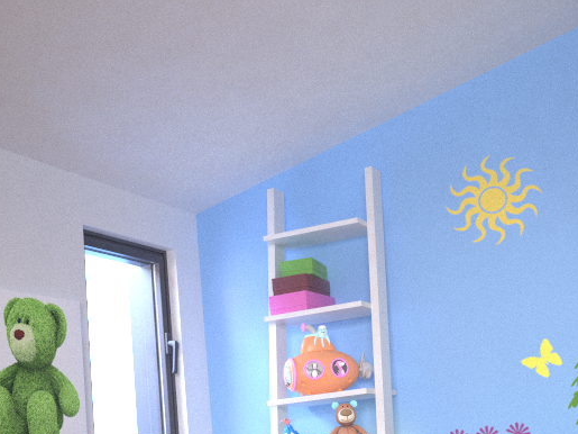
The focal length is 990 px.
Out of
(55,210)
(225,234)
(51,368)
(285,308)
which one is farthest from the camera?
(225,234)

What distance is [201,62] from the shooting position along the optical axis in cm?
267

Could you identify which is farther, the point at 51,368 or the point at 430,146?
the point at 430,146

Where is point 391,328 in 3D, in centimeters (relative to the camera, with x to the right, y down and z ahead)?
(33, 37, 322)

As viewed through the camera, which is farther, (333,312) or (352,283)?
(352,283)

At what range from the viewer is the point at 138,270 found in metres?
3.36

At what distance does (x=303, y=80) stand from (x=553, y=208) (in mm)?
871

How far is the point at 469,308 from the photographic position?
311 centimetres

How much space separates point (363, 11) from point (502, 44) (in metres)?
0.63

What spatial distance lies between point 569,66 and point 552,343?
872 mm

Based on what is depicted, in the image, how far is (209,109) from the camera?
2.92 meters

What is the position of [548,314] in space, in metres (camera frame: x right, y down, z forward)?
(0.80, 0.30, 2.99)

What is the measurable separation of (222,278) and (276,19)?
1221 mm

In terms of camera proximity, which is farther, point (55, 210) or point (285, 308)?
point (285, 308)

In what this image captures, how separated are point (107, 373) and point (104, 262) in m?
0.35

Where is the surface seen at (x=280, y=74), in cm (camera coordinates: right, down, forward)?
(-2, -40, 285)

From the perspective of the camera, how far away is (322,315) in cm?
314

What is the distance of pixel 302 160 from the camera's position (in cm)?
347

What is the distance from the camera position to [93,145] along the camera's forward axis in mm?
2924

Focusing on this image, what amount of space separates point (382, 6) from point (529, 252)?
3.02 ft

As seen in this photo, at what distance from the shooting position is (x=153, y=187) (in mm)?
3313

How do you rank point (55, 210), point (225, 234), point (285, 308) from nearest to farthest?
1. point (55, 210)
2. point (285, 308)
3. point (225, 234)

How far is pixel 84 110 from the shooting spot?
2.73 meters
